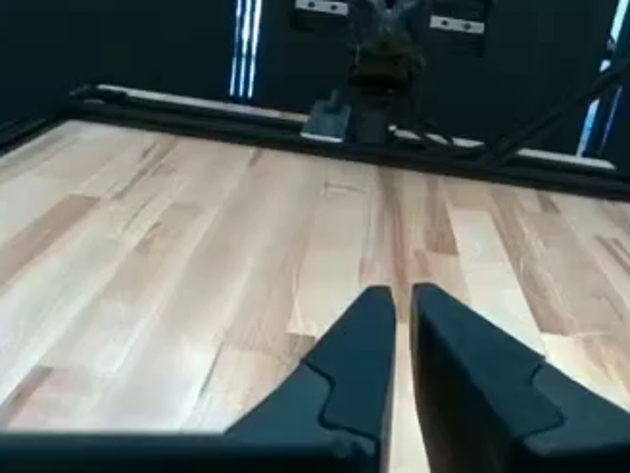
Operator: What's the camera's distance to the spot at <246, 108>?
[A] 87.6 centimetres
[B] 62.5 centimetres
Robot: A
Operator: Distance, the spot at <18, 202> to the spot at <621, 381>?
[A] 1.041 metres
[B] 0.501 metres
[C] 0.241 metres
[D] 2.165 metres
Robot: B
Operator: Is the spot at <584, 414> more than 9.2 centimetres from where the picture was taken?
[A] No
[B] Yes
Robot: A
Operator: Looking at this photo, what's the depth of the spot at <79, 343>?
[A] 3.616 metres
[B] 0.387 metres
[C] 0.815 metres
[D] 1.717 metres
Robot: B
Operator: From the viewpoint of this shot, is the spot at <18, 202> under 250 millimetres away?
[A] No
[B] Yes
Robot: A
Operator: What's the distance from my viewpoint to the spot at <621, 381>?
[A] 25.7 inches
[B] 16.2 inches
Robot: B
